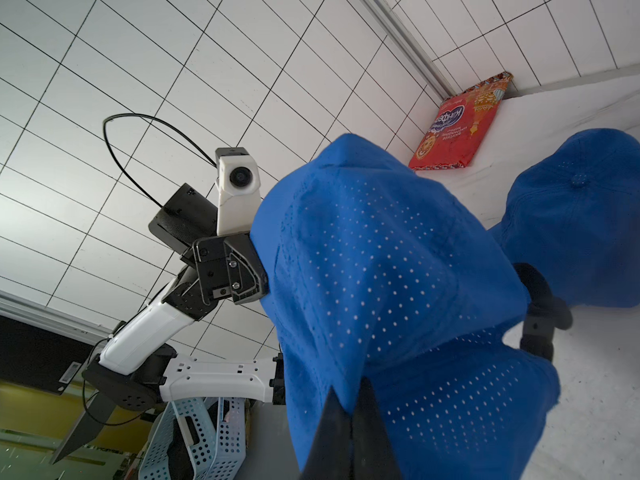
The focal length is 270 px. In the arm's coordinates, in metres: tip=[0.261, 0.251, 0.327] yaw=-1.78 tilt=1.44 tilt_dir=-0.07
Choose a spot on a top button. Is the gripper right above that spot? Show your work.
Top button: at (579, 180)
Where the gripper would land: below the picture
Gap right in the picture ≈ 0.152 m
Gap up in the picture ≈ 0.246 m
Picture right, in the arm's axes = (cos(yaw), sin(yaw)) = (cos(-1.78), sin(-1.78)) = (-0.208, -0.978)
Picture up, in the arm's axes = (-sin(yaw), cos(yaw)) = (0.978, -0.208)
Move = gap right · picture right + gap up · picture up = 0.152 · (-0.208, -0.978) + 0.246 · (0.978, -0.208) = (0.209, -0.200) m
Goal = tip + move = (0.261, 0.251) + (0.209, -0.200) = (0.470, 0.051) m
Length of the move = √(0.209² + (-0.200)²) = 0.289 m
Lined up (within 0.02 m)? 0.289 ≥ 0.02, so no
